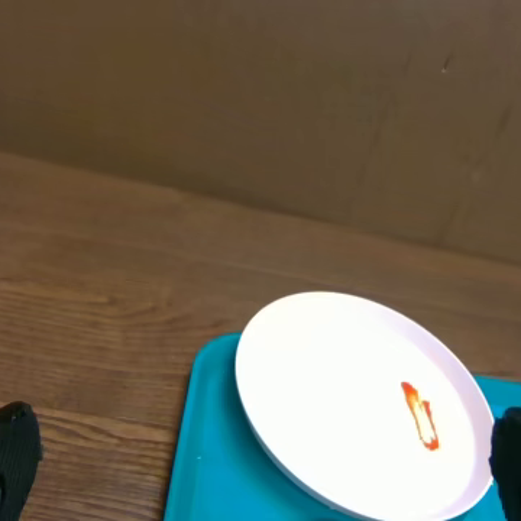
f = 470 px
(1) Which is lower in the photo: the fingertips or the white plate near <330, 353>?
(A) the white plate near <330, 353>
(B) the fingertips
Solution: B
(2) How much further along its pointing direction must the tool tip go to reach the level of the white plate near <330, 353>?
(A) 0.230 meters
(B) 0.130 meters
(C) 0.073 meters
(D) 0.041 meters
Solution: A
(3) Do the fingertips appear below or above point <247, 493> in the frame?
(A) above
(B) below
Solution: A
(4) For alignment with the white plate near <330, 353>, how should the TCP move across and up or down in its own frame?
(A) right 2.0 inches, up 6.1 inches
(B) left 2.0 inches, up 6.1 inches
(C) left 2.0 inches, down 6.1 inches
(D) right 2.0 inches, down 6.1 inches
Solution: D
